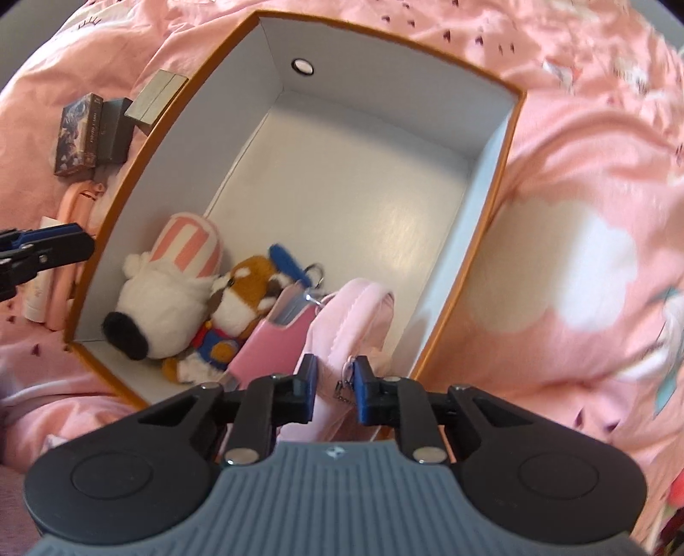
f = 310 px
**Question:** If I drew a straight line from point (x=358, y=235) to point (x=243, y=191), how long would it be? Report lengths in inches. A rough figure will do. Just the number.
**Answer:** 5

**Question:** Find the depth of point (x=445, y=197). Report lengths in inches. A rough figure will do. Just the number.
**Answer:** 11

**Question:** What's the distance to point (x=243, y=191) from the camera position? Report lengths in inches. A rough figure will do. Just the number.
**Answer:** 11

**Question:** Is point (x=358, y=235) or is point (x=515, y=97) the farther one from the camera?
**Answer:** point (x=358, y=235)

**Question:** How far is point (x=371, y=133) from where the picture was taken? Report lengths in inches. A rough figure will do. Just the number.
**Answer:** 11

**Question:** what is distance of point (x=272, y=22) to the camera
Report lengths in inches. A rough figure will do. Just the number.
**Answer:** 7

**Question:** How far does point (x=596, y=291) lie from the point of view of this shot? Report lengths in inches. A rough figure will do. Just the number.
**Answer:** 6

